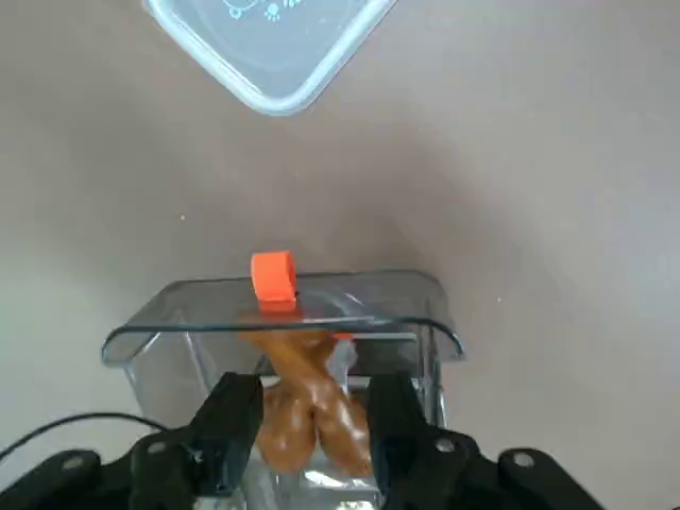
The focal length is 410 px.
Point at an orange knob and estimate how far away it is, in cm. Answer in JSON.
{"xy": [274, 277], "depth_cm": 15.2}
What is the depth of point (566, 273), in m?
0.268
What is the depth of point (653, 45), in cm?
20.9
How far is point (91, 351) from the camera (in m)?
0.352
